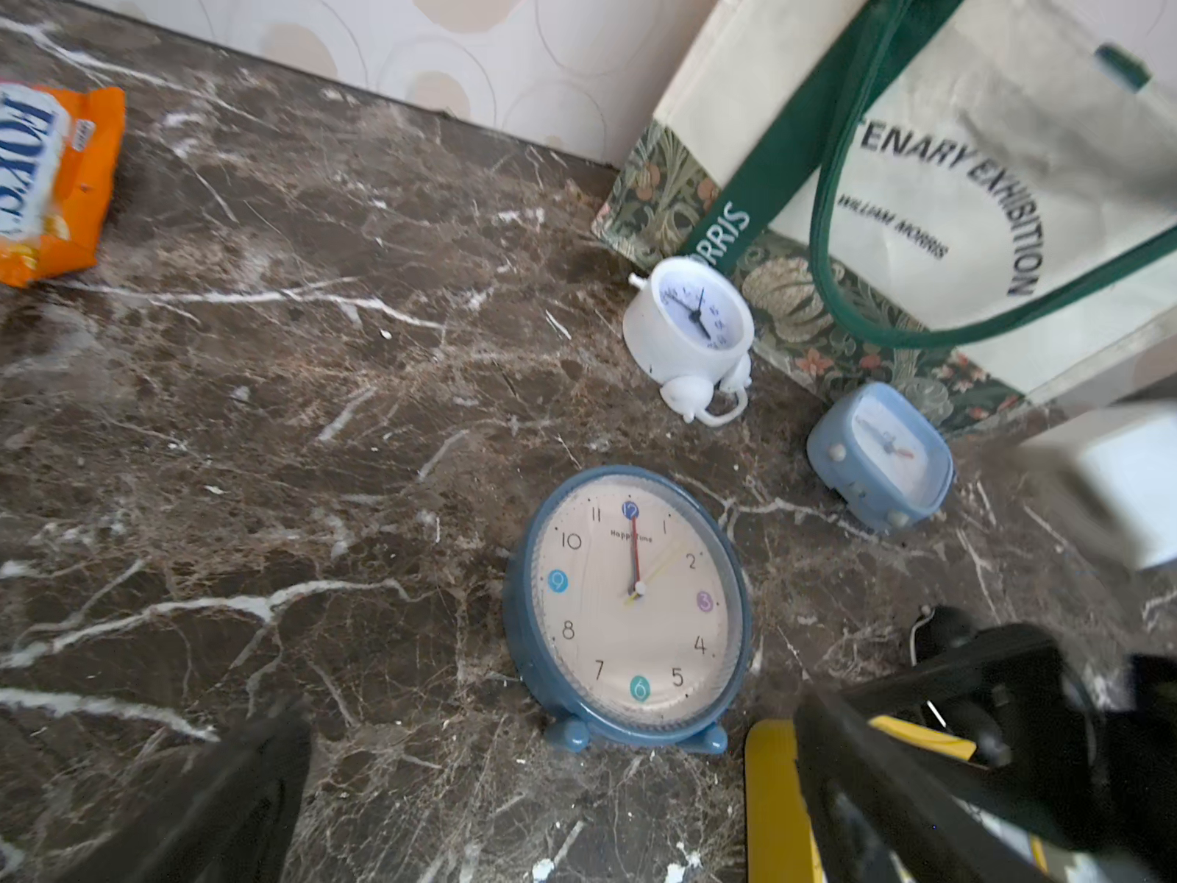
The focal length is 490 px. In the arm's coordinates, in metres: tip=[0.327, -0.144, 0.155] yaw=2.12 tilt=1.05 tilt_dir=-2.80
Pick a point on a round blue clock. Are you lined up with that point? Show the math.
Round blue clock: at (628, 627)
Where the gripper would land if lowered straight down: (435, 745)
Offset right in the image: about 0.081 m
Offset up in the image: about 0.046 m
Image right, in the arm's axes = (cos(yaw), sin(yaw)) = (cos(2.12), sin(2.12)) = (-0.522, 0.853)
Image up, in the arm's axes = (-sin(yaw), cos(yaw)) = (-0.853, -0.522)
Move = offset right * image right + offset up * image up = 0.081 * (-0.522, 0.853) + 0.046 * (-0.853, -0.522) = (-0.082, 0.045) m
Target = tip + move = (0.327, -0.144) + (-0.082, 0.045) = (0.245, -0.099) m
Distance to move = sqrt((-0.082)^2 + 0.045^2) = 0.094 m
Lined up (within 0.02 m)? 0.094 >= 0.02, so no
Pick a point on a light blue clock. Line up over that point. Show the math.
Light blue clock: at (878, 452)
Where the gripper would land if lowered straight down: (435, 745)
Offset right in the image: about 0.290 m
Offset up in the image: about 0.173 m
Image right, in the arm's axes = (cos(yaw), sin(yaw)) = (cos(2.12), sin(2.12)) = (-0.522, 0.853)
Image up, in the arm's axes = (-sin(yaw), cos(yaw)) = (-0.853, -0.522)
Move = offset right * image right + offset up * image up = 0.290 * (-0.522, 0.853) + 0.173 * (-0.853, -0.522) = (-0.299, 0.157) m
Target = tip + move = (0.327, -0.144) + (-0.299, 0.157) = (0.028, 0.013) m
Distance to move = sqrt((-0.299)^2 + 0.157^2) = 0.338 m
Lined up already (within 0.02 m)? 0.338 >= 0.02, so no
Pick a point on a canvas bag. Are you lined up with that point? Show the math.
Canvas bag: at (1030, 170)
Where the gripper would land if lowered straight down: (435, 745)
Offset right in the image: about 0.246 m
Offset up in the image: about 0.237 m
Image right, in the arm's axes = (cos(yaw), sin(yaw)) = (cos(2.12), sin(2.12)) = (-0.522, 0.853)
Image up, in the arm's axes = (-sin(yaw), cos(yaw)) = (-0.853, -0.522)
Move = offset right * image right + offset up * image up = 0.246 * (-0.522, 0.853) + 0.237 * (-0.853, -0.522) = (-0.331, 0.086) m
Target = tip + move = (0.327, -0.144) + (-0.331, 0.086) = (-0.004, -0.058) m
Distance to move = sqrt((-0.331)^2 + 0.086^2) = 0.342 m
Lined up (within 0.02 m)? 0.342 >= 0.02, so no
